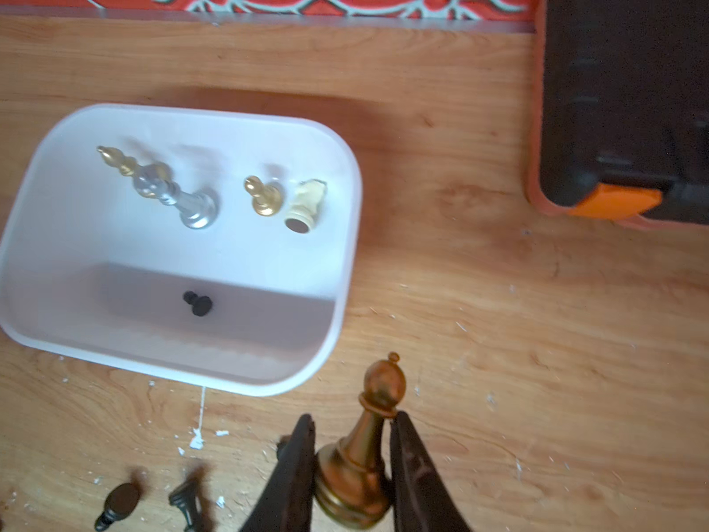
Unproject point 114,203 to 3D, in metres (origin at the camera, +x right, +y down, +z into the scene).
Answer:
(-0.226, -0.055, 0.279)

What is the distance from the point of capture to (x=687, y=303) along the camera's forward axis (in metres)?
0.21

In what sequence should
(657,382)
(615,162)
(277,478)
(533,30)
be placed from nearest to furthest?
(277,478) < (615,162) < (657,382) < (533,30)

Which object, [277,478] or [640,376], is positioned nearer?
[277,478]

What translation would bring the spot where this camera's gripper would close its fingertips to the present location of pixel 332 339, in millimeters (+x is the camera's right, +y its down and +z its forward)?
(-13, -10, 74)

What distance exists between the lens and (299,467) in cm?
7.4

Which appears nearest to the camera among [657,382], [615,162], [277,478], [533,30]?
[277,478]

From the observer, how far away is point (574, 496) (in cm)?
20.1

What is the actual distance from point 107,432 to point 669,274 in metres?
0.45

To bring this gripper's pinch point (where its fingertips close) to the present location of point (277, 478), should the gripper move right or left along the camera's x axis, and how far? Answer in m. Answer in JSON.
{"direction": "left", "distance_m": 0.019}

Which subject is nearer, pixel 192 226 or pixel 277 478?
pixel 277 478

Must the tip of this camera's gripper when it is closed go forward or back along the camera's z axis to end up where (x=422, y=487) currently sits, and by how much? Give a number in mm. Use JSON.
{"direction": "back", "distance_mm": 29}

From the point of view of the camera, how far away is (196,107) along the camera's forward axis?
11.51 inches

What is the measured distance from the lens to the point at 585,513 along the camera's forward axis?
198 mm

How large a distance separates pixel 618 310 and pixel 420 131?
0.653 feet

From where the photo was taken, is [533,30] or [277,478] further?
[533,30]

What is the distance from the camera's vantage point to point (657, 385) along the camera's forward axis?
0.678 ft

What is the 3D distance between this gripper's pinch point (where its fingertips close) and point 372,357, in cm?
13.6

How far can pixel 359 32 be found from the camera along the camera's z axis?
288mm

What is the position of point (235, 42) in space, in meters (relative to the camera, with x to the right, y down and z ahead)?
(-0.122, -0.215, 0.303)

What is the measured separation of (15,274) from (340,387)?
0.799 ft

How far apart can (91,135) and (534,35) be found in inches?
15.13

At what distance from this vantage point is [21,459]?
0.25 m

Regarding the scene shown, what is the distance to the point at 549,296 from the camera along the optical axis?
0.737 ft

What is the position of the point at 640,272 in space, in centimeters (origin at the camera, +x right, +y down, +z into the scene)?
(21.2, 0.4, 22.1)

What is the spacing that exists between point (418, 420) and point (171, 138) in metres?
0.28

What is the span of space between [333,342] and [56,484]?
26.6 cm
